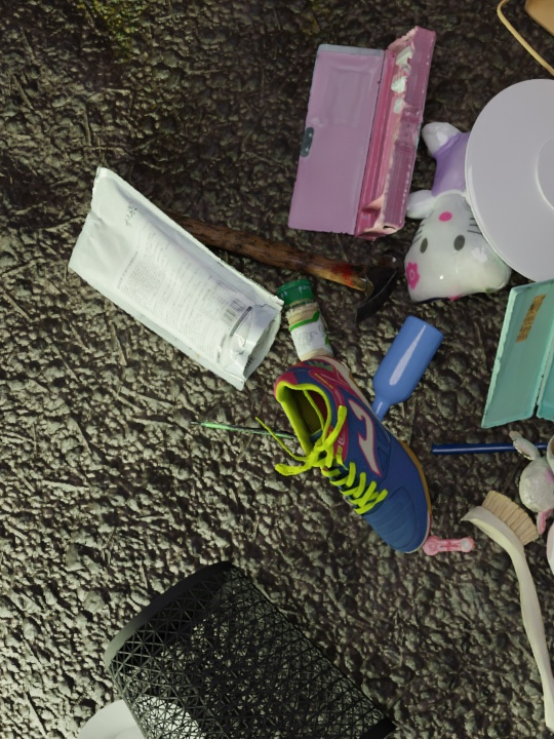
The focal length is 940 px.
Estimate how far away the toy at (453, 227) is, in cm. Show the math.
Edges: (429, 123), (466, 296)
Real size: about 19.7 cm
Size in pixels = sqrt((466 - 429)^2 + (296 - 123)^2) = 177 px
Depth = focal length * real size / size in pixels = 940 * 19.7 / 177 = 104.6 cm
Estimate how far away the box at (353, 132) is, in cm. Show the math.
Edges: (408, 30), (373, 238)
Real size: about 24.4 cm
Size in pixels = sqrt((408 - 373)^2 + (238 - 30)^2) = 211 px
Depth = focal length * real size / size in pixels = 940 * 24.4 / 211 = 108.7 cm
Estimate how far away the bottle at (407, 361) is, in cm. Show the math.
Edges: (428, 323), (376, 414)
Real size: about 11.8 cm
Size in pixels = sqrt((428 - 376)^2 + (414 - 323)^2) = 105 px
Depth = focal length * real size / size in pixels = 940 * 11.8 / 105 = 105.6 cm
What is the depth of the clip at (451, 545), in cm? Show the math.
Edges: (421, 546), (474, 541)
Real size: about 5.9 cm
Size in pixels = sqrt((474 - 421)^2 + (546 - 541)^2) = 53 px
Depth = focal length * real size / size in pixels = 940 * 5.9 / 53 = 104.6 cm
